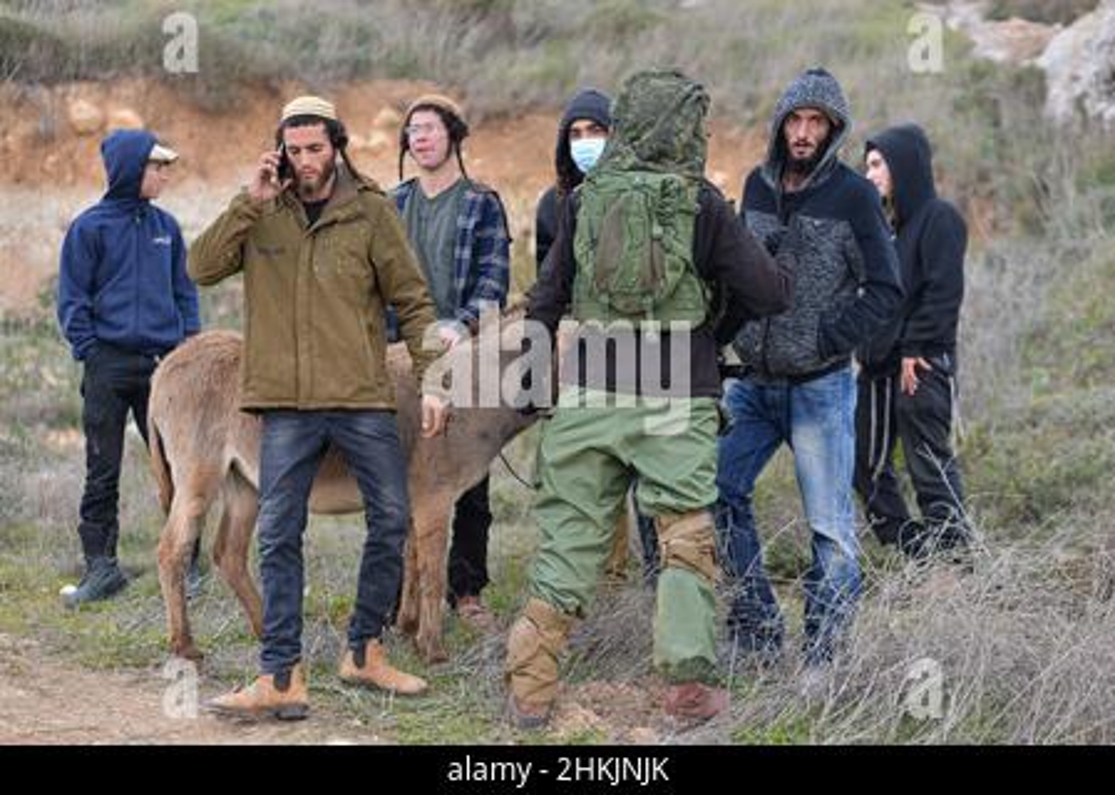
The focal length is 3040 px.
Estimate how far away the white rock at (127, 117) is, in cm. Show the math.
Endpoints: (106, 121), (143, 119)
Real span ≈ 35.7 cm
Apparent span = √((143 - 106)² + (121 - 119)²) = 37 px
Distance from the camera = focal length × real span / apparent span = 3040 × 35.7 / 37 = 2933.2 cm
